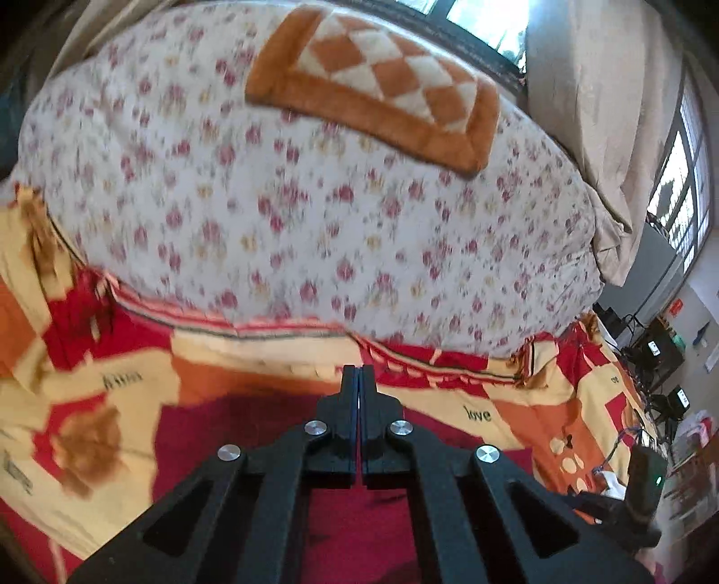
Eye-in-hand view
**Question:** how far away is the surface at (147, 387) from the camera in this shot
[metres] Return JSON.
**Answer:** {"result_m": 0.227}

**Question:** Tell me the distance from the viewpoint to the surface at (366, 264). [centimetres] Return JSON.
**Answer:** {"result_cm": 39.2}

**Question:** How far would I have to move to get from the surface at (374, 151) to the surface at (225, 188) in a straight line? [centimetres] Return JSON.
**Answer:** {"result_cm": 21.4}

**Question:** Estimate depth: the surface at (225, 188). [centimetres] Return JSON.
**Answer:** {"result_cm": 31.9}

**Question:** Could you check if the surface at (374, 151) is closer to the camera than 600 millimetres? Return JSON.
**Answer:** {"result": true}

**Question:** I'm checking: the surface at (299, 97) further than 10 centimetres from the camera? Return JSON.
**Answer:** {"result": true}

